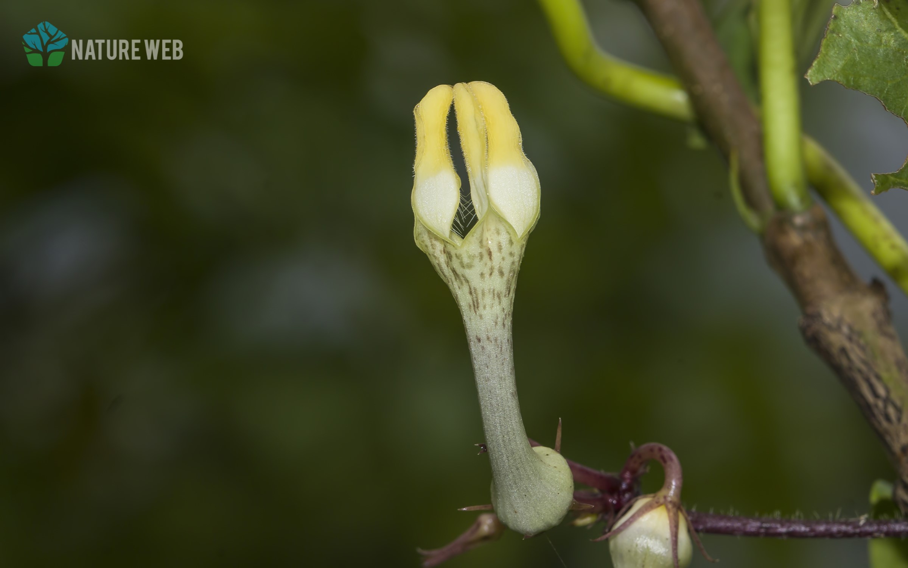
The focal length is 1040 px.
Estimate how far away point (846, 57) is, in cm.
9.8
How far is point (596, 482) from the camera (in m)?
0.093
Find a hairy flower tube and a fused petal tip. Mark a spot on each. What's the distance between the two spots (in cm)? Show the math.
Hairy flower tube: at (488, 282), depth: about 8.9 cm
Fused petal tip: at (507, 163), depth: about 9.0 cm
Difference in the image plane: about 1.0 cm
Depth difference = 9.0 - 8.9 = 0.1 cm
Straight-line distance = sqrt(difference in the image plane^2 + depth difference^2) = sqrt(1.0^2 + 0.1^2) = 1.0 cm
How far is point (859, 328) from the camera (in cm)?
10.5
